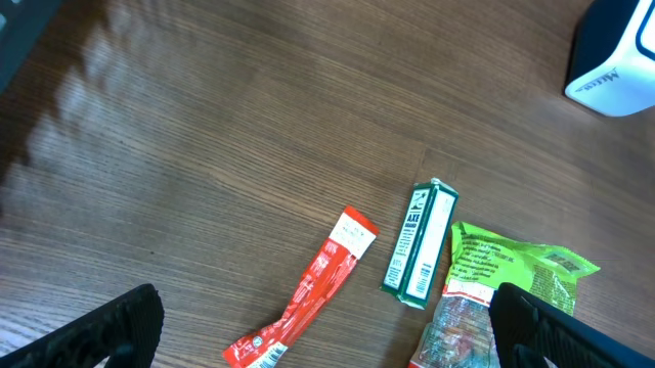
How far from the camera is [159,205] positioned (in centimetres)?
24.0

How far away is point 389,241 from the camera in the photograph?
0.285m

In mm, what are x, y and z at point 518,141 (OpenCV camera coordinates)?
(192, -44, 334)

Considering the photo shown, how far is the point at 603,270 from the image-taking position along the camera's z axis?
1.133 ft

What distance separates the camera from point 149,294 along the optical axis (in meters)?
0.090

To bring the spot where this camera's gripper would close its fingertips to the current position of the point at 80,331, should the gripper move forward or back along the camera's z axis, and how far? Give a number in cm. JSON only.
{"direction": "back", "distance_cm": 2.9}

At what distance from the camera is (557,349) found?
0.225 feet

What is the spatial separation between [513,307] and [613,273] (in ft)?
1.223

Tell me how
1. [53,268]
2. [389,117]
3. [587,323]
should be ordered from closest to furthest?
1. [53,268]
2. [389,117]
3. [587,323]

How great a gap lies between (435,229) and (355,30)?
7.43 inches

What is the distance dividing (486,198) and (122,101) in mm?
320

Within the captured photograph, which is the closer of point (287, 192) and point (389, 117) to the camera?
point (287, 192)

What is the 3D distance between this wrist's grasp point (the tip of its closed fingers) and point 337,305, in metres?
0.182

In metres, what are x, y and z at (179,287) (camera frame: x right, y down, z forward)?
(-0.107, 0.074, 0.237)

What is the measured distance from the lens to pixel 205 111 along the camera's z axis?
25.6 centimetres

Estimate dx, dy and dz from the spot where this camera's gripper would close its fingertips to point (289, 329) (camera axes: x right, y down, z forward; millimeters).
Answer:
(-28, 72, 147)

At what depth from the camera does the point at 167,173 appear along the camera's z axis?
244 mm

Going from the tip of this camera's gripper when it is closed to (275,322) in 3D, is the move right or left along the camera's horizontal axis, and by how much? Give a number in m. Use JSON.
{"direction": "left", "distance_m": 0.037}

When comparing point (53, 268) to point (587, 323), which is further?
point (587, 323)

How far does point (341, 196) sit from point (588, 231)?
275 millimetres

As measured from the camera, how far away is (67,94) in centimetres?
23.2

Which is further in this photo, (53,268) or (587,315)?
(587,315)

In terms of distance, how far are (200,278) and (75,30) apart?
20.2 cm

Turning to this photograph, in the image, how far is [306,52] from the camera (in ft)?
0.931

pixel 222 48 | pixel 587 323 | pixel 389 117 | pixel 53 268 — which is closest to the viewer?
pixel 53 268

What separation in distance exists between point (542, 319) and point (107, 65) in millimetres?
293

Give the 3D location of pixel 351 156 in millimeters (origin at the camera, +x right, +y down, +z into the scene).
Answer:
(20, -24, 284)
